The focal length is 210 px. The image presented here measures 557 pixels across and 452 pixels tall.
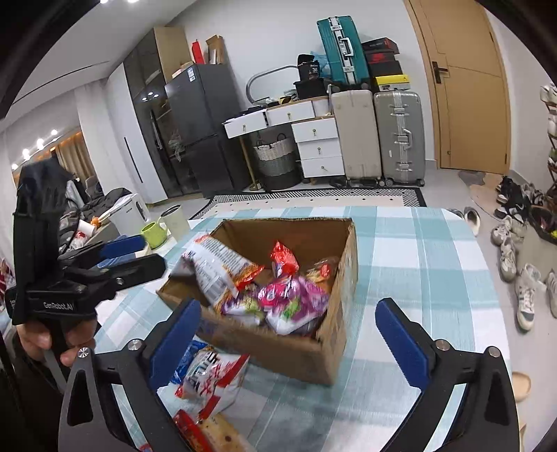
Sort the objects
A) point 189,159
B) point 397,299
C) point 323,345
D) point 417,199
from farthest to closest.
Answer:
point 189,159 → point 417,199 → point 397,299 → point 323,345

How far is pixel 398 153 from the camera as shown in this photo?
1.652 m

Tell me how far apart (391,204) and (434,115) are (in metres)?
1.754

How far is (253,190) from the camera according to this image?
266.8 cm

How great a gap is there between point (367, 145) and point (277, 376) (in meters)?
1.980

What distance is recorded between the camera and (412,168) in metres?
1.687

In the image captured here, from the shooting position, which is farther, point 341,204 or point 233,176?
point 233,176

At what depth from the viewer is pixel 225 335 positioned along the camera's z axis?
20.5 centimetres

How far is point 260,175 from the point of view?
2.790 m

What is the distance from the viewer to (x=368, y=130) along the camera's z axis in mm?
1640

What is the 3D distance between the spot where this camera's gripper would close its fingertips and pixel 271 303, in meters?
0.075

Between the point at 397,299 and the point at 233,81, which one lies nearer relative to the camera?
the point at 397,299

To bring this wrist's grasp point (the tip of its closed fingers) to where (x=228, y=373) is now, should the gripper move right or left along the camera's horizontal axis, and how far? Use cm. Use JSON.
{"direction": "left", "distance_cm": 6.8}

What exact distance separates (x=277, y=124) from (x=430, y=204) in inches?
63.72

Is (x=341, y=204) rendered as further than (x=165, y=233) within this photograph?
Yes

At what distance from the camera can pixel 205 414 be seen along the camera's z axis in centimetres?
16.8

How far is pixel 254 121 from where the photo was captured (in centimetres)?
195.3

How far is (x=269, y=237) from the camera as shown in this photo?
0.348 metres

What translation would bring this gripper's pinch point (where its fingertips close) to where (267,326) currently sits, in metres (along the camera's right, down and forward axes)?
(-0.022, 0.049, 0.073)

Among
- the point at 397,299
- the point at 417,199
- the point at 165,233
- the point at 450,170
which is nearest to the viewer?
the point at 397,299

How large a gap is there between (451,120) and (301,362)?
3181mm

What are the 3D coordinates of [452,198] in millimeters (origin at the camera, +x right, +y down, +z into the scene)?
(1487, -387, 1501)

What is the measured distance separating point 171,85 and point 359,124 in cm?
250.6

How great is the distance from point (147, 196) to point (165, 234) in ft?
11.731

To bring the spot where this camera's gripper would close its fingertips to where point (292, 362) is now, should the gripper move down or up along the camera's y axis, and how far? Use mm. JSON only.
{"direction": "down", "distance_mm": 80}

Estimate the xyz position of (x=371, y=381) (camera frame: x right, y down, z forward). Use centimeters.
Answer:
(10.0, 17.0, 20.3)

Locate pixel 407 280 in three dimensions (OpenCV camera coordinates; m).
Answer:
(0.199, 0.066, 0.314)
